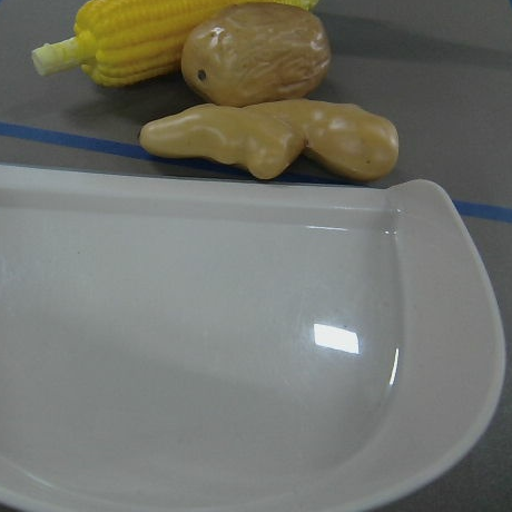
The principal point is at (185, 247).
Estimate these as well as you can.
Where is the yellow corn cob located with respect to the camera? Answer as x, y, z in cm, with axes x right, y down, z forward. (-2.9, -11.7, 28.1)
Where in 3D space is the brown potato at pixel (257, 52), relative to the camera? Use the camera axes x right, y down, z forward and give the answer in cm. (3.8, -10.2, 27.0)
